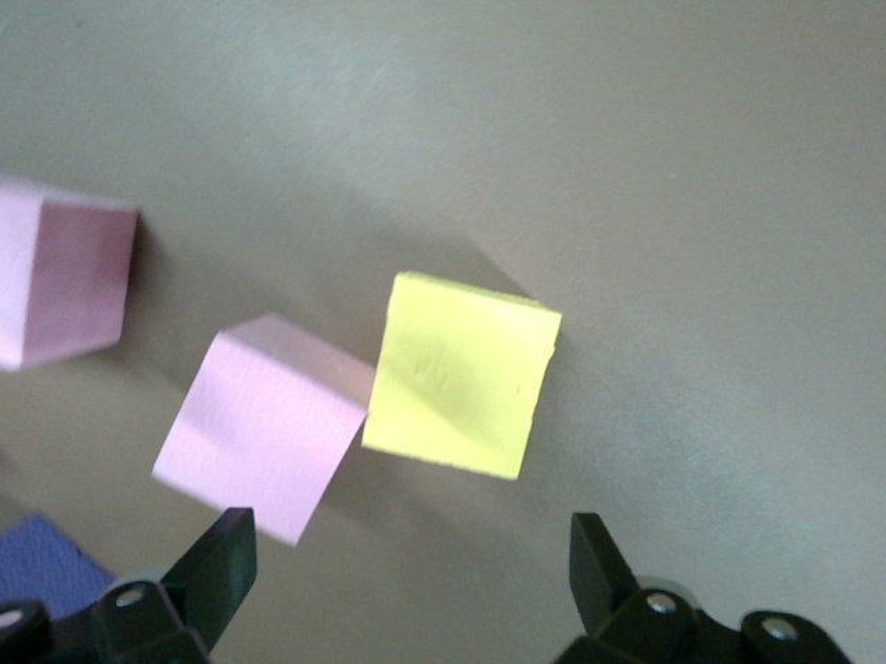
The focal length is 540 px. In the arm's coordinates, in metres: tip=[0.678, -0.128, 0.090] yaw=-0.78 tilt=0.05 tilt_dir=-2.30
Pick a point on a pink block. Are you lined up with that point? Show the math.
Pink block: pixel (272, 414)
Going straight down, the gripper lands at: (425, 440)
Error right in the image ≈ -0.051 m
Error up in the image ≈ 0.032 m
Image right, in the arm's axes = (cos(yaw), sin(yaw)) = (cos(-0.78), sin(-0.78)) = (0.711, -0.703)
Image up, in the arm's axes = (-sin(yaw), cos(yaw)) = (0.703, 0.711)
Move = error right × image right + error up × image up = -0.051 × (0.711, -0.703) + 0.032 × (0.703, 0.711) = (-0.014, 0.059) m
Target = tip + move = (0.678, -0.128) + (-0.014, 0.059) = (0.664, -0.069) m
Distance to move = √((-0.014)² + 0.059²) = 0.061 m
Lined up (within 0.02 m)? 0.061 ≥ 0.02, so no
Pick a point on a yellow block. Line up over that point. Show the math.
Yellow block: pixel (465, 349)
Going straight down, the gripper lands at: (425, 440)
Error right in the image ≈ 0.019 m
Error up in the image ≈ 0.054 m
Image right, in the arm's axes = (cos(yaw), sin(yaw)) = (cos(-0.78), sin(-0.78)) = (0.711, -0.703)
Image up, in the arm's axes = (-sin(yaw), cos(yaw)) = (0.703, 0.711)
Move = error right × image right + error up × image up = 0.019 × (0.711, -0.703) + 0.054 × (0.703, 0.711) = (0.051, 0.025) m
Target = tip + move = (0.678, -0.128) + (0.051, 0.025) = (0.729, -0.103) m
Distance to move = √(0.051² + 0.025²) = 0.057 m
Lined up before the move (within 0.02 m)? 0.057 ≥ 0.02, so no
